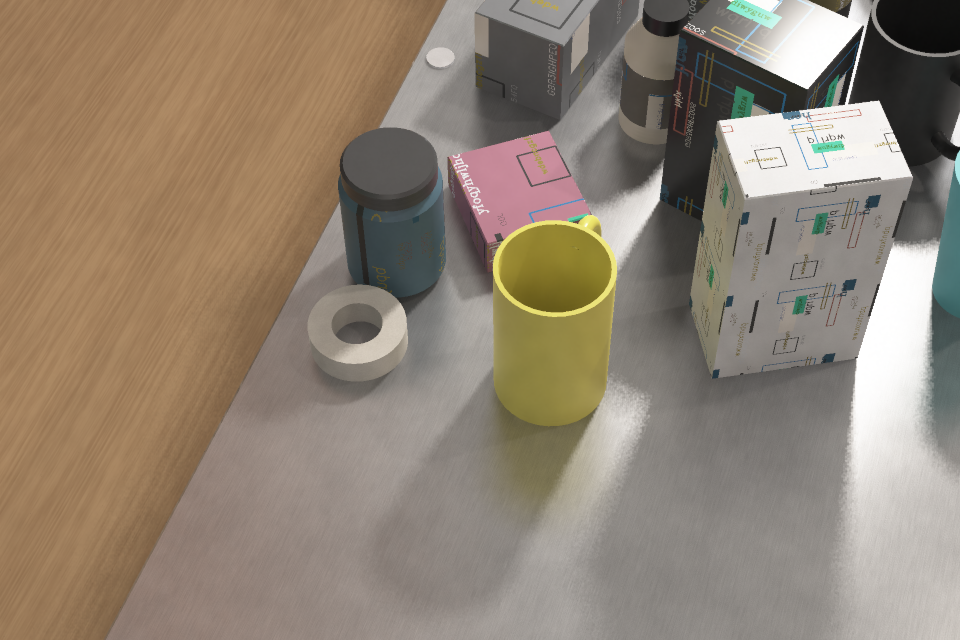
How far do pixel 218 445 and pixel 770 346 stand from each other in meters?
0.34

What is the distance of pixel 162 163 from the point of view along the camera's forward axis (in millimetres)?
2123

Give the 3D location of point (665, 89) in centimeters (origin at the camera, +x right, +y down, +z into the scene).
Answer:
(12.4, -15.4, 105.8)

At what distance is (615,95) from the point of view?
113.0cm

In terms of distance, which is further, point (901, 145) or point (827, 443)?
point (901, 145)

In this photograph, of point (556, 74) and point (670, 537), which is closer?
point (670, 537)

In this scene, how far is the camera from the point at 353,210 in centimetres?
96.0

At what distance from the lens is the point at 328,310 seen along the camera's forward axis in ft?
3.25

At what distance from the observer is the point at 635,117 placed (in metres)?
1.09

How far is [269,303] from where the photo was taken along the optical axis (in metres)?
1.98

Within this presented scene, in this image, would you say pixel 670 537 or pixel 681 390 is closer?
pixel 670 537

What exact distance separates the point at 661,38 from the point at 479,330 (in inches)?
8.94

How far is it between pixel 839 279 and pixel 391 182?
27.0 centimetres

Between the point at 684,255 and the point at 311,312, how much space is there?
9.75 inches

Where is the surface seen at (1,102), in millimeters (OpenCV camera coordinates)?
(-664, -302, 2196)

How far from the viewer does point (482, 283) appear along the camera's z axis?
3.373 feet

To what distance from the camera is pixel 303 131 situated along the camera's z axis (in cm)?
215.6
